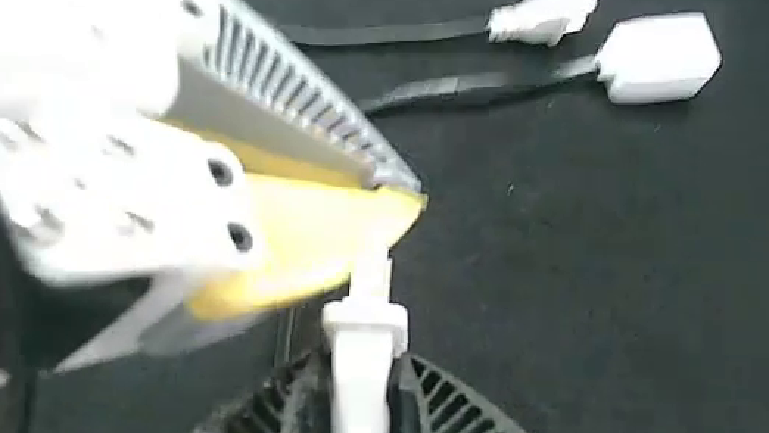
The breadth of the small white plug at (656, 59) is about four centimetres.
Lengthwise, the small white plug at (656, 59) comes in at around six centimetres.
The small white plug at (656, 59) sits thirty-two centimetres from the camera.
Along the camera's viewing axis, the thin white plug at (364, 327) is twelve centimetres out.
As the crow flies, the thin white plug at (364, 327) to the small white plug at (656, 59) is twenty-six centimetres.
